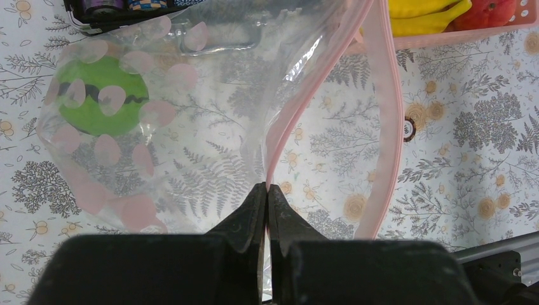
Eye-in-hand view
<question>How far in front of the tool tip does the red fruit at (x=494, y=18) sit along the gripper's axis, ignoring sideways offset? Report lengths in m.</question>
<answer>The red fruit at (x=494, y=18): 0.306 m.</answer>
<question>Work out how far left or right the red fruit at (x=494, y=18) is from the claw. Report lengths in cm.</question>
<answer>Roughly 31.3 cm to the right.</answer>
